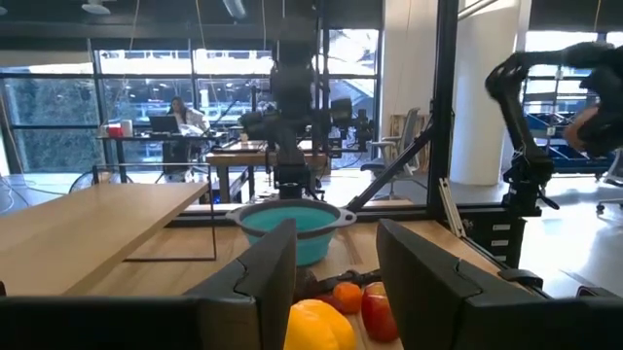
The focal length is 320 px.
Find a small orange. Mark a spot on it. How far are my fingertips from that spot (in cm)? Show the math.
Where the fingertips would meet: at (342, 233), depth ~ 11.0 cm
Small orange: at (347, 291), depth ~ 42.1 cm
Forward = object depth - fingertip depth = 42.1 - 11.0 = 31.1 cm
Right of the fingertips ~ 3.5 cm
Down from the fingertips ~ 13.2 cm
Total distance = sqrt(forward**2 + right**2 + down**2) = sqrt(31.1**2 + 3.5**2 + 13.2**2) = 34.0 cm
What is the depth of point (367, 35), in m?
3.806
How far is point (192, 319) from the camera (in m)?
0.035
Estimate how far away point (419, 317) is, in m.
0.075
